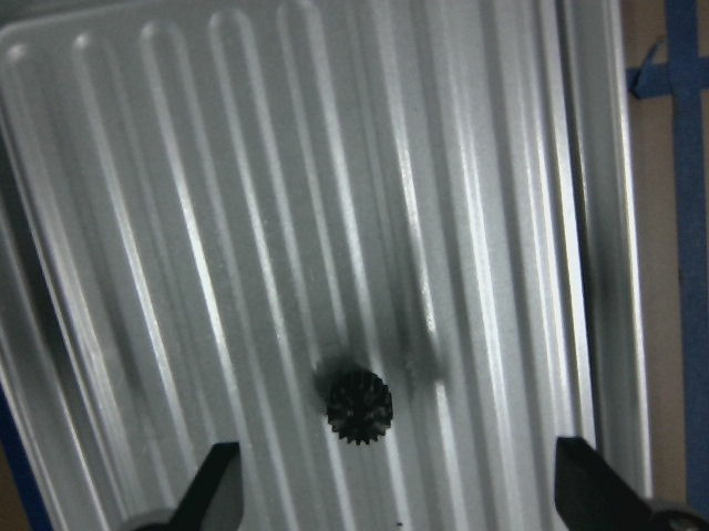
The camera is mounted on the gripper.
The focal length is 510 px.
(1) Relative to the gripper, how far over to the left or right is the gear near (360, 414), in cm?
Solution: The arm's lateral step to align the jaws with the gear near (360, 414) is 1.1 cm to the left.
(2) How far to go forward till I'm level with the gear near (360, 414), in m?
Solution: Ignoring sideways offset, the gear near (360, 414) is ahead of the fingertips along the gripper's pointing direction by 0.005 m.
